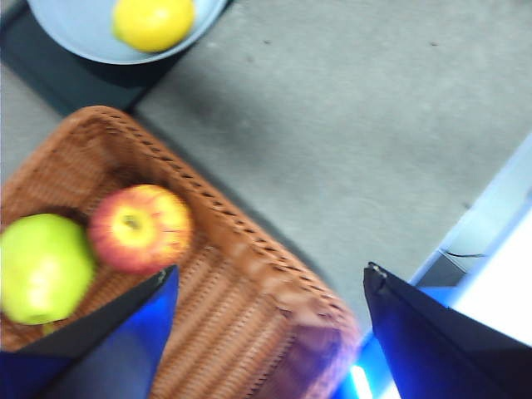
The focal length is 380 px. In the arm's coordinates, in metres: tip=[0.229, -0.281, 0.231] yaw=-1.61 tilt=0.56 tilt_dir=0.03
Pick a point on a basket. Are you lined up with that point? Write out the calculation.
Basket: pixel (250, 275)
Spot straight below the gripper: (281, 275)
Error right in the image ≈ -0.028 m
Error up in the image ≈ 0.001 m
Image right, in the arm's axes = (cos(yaw), sin(yaw)) = (cos(-1.61), sin(-1.61)) = (-0.039, -0.999)
Image up, in the arm's axes = (-sin(yaw), cos(yaw)) = (0.999, -0.039)
Move = error right · image right + error up · image up = -0.028 · (-0.039, -0.999) + 0.001 · (0.999, -0.039) = (0.002, 0.028) m
Goal = tip + move = (0.229, -0.281) + (0.002, 0.028) = (0.231, -0.253) m
Distance to move = √(0.002² + 0.028²) = 0.028 m
Lined up (within 0.02 m)? 0.028 ≥ 0.02, so no
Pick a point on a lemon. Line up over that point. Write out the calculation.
Lemon: pixel (154, 20)
Spot straight below the gripper: (281, 275)
Error right in the image ≈ -0.110 m
Error up in the image ≈ 0.222 m
Image right, in the arm's axes = (cos(yaw), sin(yaw)) = (cos(-1.61), sin(-1.61)) = (-0.039, -0.999)
Image up, in the arm's axes = (-sin(yaw), cos(yaw)) = (0.999, -0.039)
Move = error right · image right + error up · image up = -0.110 · (-0.039, -0.999) + 0.222 · (0.999, -0.039) = (0.226, 0.101) m
Goal = tip + move = (0.229, -0.281) + (0.226, 0.101) = (0.455, -0.180) m
Distance to move = √(0.226² + 0.101²) = 0.248 m
Already lined up (within 0.02 m)? 0.248 ≥ 0.02, so no
